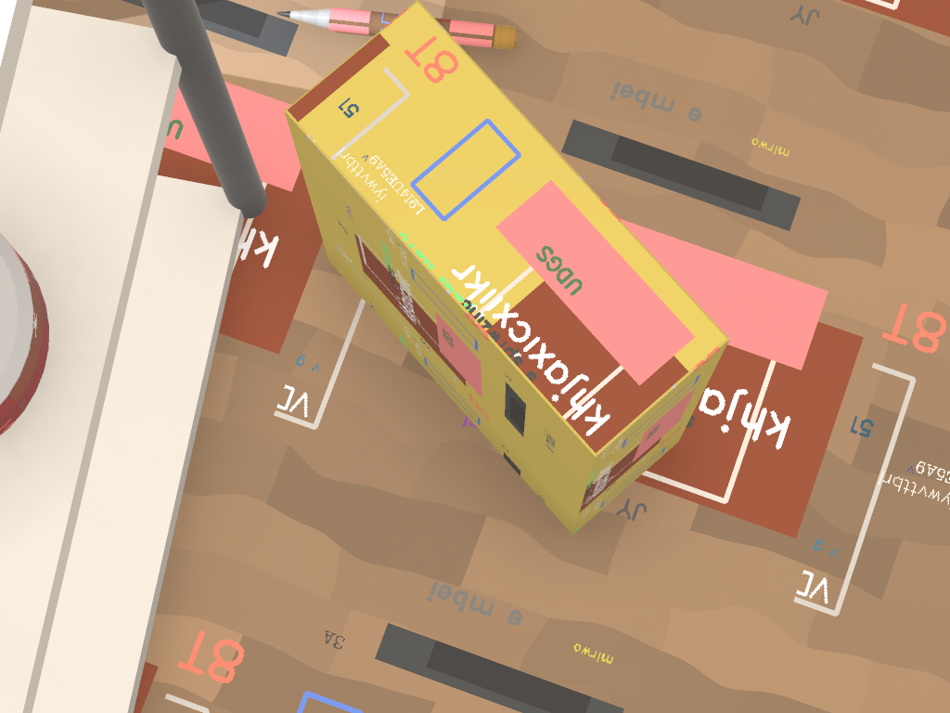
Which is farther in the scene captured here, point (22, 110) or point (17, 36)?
point (22, 110)

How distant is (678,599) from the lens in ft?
3.110

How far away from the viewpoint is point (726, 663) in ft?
3.093

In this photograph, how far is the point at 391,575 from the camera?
95.1cm

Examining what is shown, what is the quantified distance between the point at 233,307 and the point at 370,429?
0.079m

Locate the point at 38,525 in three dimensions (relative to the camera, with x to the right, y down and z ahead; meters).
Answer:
(-0.142, 0.055, 0.740)

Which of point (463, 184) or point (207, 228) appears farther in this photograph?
point (207, 228)

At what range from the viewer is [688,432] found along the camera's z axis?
0.962m

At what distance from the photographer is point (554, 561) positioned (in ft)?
3.122

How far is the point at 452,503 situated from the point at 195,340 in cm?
12.8

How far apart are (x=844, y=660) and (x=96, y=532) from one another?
31.4 centimetres

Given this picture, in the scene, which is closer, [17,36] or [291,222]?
[17,36]

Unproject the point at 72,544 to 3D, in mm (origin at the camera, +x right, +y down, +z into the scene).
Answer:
(-166, 78, 940)

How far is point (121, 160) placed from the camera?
2.505 ft

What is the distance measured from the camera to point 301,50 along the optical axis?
996 mm

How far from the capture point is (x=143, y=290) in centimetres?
96.1

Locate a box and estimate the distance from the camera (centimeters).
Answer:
(500, 266), 75.5 centimeters

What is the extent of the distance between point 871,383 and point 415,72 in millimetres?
293
